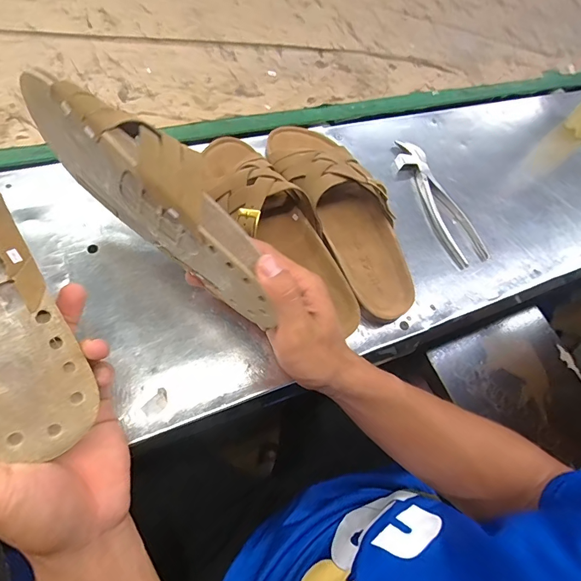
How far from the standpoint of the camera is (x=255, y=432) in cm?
100.8

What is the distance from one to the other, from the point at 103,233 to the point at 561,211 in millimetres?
602

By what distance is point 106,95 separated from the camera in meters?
0.47

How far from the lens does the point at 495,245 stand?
507 millimetres

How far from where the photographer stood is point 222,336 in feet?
1.25

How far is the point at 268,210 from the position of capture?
44.9 centimetres

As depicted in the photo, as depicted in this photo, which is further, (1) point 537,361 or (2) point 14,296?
(1) point 537,361

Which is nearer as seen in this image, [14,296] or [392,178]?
[14,296]

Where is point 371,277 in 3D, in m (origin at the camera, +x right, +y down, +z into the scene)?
(0.090, -0.015, 0.432)

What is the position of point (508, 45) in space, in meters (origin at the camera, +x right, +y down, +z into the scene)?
(0.416, -0.468, 0.749)

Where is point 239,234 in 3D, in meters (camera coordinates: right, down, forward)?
(-0.040, -0.043, 0.307)

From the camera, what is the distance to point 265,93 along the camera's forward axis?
533 mm

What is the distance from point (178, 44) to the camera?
21.21 inches

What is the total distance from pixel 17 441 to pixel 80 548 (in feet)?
0.26

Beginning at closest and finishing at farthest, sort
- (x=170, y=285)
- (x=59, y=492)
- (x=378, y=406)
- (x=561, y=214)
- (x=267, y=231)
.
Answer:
(x=59, y=492)
(x=378, y=406)
(x=170, y=285)
(x=267, y=231)
(x=561, y=214)

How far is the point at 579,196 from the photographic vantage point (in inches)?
22.86

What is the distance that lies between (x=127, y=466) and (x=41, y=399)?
0.09 metres

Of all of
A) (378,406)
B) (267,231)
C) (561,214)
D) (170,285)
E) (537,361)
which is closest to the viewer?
(378,406)

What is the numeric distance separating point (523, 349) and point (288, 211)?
599 millimetres

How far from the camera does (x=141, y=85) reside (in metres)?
0.49

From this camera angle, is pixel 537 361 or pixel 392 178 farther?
pixel 537 361

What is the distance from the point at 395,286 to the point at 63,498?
1.123 ft

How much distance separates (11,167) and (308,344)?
361 millimetres
